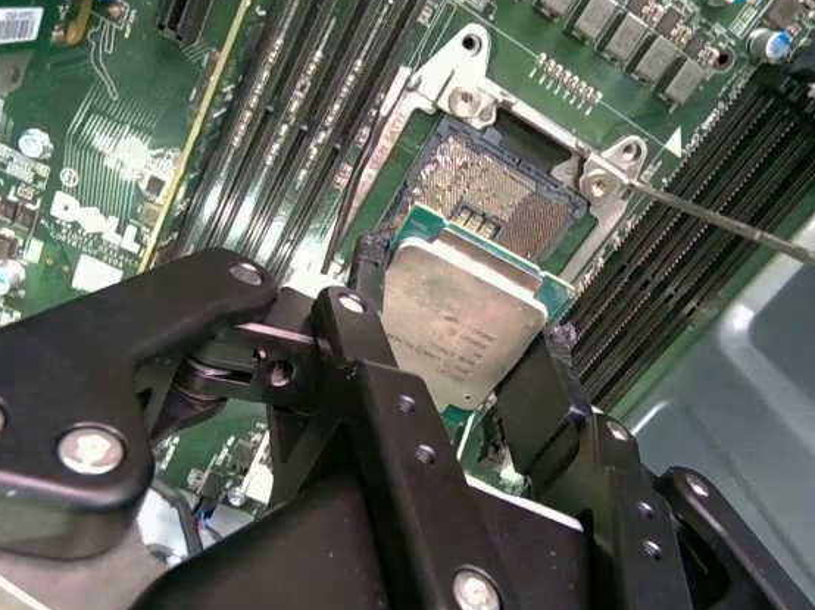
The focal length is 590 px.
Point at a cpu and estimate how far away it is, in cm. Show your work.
Location: (462, 335)
Edges: (386, 279), (521, 355)
Apparent size = √((521 − 386)² + (355 − 279)²) = 155 px
True size ≈ 4.1 cm
Distance = focal length × true size ÷ apparent size = 590 × 4.1 ÷ 155 = 15.6 cm
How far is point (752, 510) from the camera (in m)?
0.159
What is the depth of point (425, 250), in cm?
13.8
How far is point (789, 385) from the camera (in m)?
0.168
